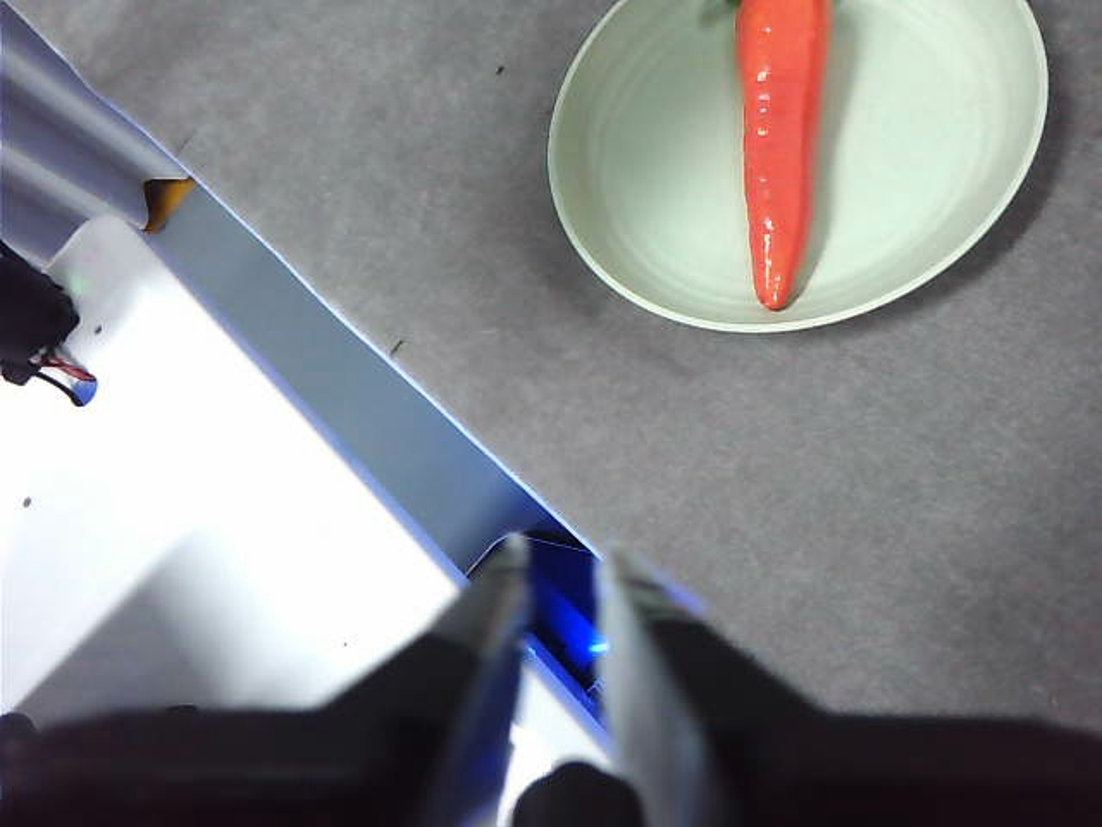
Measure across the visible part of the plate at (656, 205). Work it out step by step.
Physical span ≈ 19.1 cm
Edges: (550, 166), (1028, 166)
Span in the image = 1028 − 550 = 478 px
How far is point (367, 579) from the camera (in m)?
0.36
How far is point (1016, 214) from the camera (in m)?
0.30
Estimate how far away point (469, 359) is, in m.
0.37
